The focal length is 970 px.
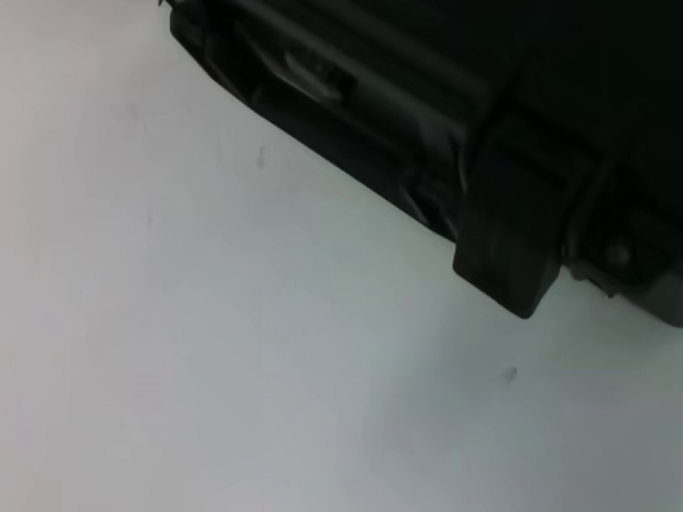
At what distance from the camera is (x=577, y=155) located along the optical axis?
0.206 metres

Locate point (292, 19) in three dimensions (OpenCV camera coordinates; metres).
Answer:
(-0.013, -0.061, 0.246)

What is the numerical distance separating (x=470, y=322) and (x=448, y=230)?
0.036 meters

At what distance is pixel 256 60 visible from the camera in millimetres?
310

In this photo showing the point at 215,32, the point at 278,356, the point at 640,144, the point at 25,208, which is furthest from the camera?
the point at 25,208

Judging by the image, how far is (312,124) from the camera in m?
0.321

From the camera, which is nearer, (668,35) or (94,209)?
(668,35)

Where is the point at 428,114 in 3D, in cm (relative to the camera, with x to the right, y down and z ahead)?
(2.1, -3.4, 23.4)

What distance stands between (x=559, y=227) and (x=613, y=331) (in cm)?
11.1

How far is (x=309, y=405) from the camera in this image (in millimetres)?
324

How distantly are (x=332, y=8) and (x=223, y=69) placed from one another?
0.265 ft

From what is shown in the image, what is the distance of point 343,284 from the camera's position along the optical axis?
33.1 centimetres

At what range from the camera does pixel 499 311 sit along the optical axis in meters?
0.318

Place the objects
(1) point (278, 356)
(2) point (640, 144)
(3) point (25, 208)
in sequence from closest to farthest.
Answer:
(2) point (640, 144) → (1) point (278, 356) → (3) point (25, 208)

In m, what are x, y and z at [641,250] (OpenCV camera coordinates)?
(0.067, -0.001, 0.217)

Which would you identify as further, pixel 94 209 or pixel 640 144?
pixel 94 209

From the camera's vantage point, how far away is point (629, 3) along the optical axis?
21.0 centimetres

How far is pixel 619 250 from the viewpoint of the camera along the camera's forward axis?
21.9cm

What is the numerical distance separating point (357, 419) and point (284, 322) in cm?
4.2

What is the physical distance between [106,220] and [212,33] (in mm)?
101

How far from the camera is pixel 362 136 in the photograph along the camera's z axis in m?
0.313

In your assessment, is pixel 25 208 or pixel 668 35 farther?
pixel 25 208

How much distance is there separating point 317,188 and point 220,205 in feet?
0.120
